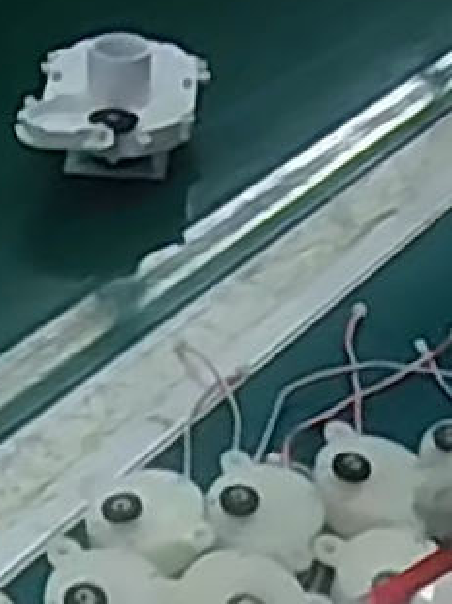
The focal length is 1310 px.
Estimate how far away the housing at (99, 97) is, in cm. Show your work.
Edges: (16, 114), (196, 114)
True size ≈ 7.7 cm
Apparent size = 196 - 16 = 180 px
Distance = focal length * true size / apparent size = 1310 * 7.7 / 180 = 56.0 cm
